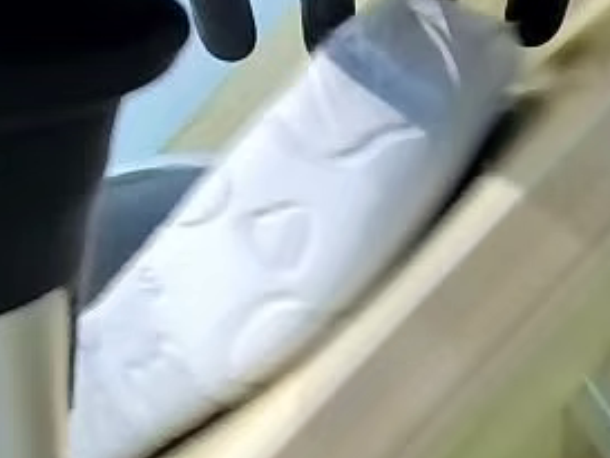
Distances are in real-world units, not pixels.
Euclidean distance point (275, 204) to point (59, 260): 6.8 cm
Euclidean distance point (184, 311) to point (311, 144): 4.1 cm
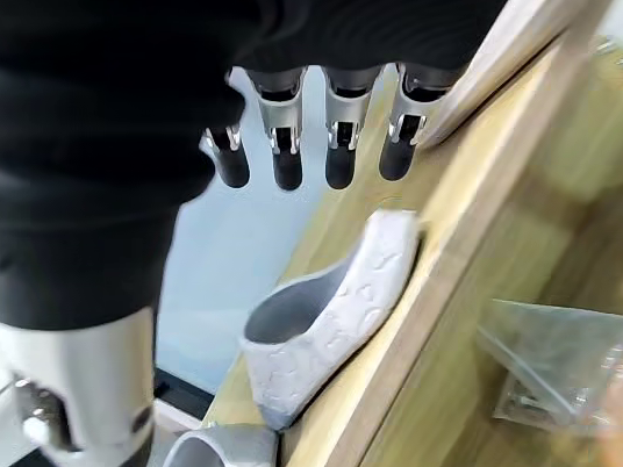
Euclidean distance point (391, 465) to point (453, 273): 37.4 cm
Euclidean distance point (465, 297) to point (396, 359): 29.1 cm
